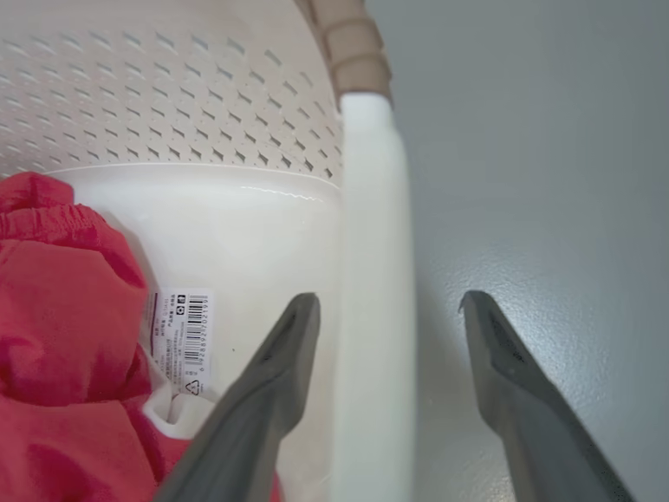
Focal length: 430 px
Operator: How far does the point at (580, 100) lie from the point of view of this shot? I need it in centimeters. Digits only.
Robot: 19.2
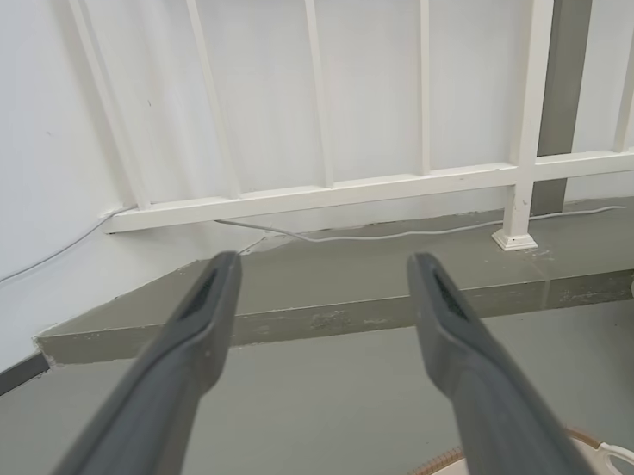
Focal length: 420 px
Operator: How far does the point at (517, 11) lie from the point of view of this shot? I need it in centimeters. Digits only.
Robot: 93.8
